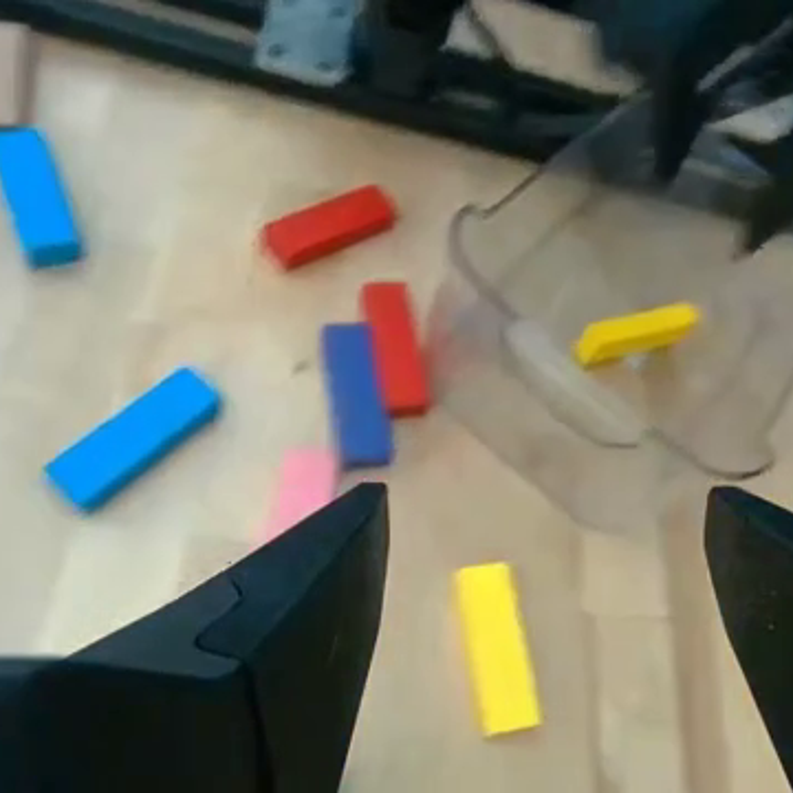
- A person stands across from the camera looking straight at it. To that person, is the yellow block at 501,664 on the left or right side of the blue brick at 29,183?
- left
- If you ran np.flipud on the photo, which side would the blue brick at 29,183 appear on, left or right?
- left
